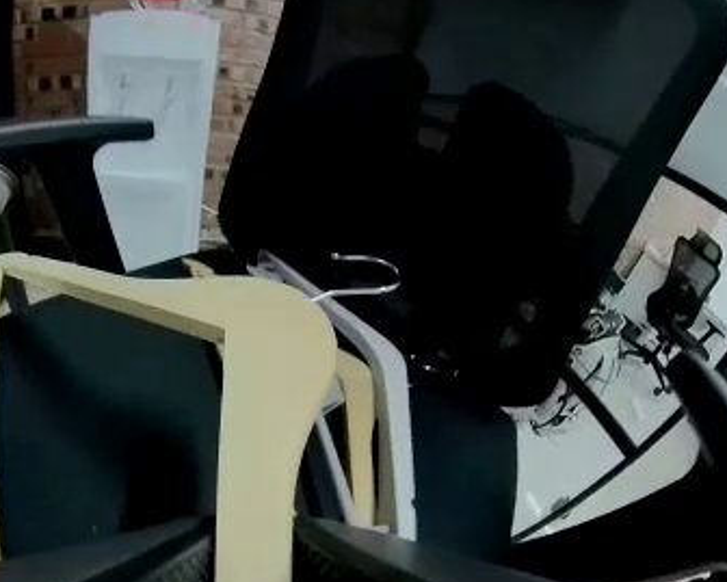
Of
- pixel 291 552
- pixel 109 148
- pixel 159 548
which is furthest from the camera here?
pixel 109 148

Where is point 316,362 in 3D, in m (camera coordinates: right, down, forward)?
(-0.016, 0.026, 0.117)

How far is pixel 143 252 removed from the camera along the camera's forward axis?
2.517ft

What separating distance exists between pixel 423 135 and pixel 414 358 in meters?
0.24

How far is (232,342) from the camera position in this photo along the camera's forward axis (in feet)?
0.37

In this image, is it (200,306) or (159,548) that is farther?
(200,306)

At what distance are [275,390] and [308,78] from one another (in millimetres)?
381

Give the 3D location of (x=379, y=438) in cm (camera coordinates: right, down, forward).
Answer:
(1.6, 11.2, 24.0)

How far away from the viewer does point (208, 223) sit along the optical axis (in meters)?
1.02

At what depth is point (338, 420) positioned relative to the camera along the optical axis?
249mm

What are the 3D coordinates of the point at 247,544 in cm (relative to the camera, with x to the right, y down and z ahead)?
(-2.9, 7.1, 7.0)

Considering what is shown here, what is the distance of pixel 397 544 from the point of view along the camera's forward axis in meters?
0.07

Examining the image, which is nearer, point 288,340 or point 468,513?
point 288,340

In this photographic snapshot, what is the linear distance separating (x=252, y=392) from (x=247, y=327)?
0.094 feet

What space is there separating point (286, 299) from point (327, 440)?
0.413 feet

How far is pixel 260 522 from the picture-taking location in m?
0.07

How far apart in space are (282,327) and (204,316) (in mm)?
33

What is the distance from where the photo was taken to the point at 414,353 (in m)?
0.39

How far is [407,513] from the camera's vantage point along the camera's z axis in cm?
17.0

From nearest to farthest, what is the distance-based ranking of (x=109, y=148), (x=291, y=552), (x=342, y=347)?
1. (x=291, y=552)
2. (x=342, y=347)
3. (x=109, y=148)

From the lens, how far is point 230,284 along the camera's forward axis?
134 millimetres

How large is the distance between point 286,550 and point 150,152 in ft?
2.84

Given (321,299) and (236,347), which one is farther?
(321,299)
